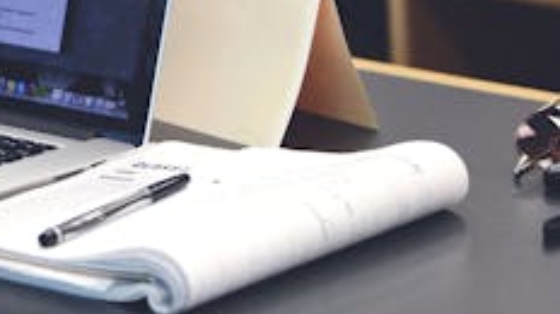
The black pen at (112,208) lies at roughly 187.6 cm from the camera.
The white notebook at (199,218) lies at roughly 180.6 cm from the camera.
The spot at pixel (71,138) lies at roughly 212.5 cm from the camera.
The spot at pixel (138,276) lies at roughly 178.5 cm from the camera.
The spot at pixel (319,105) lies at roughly 216.0 cm from the camera.
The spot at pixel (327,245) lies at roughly 182.9 cm from the camera.
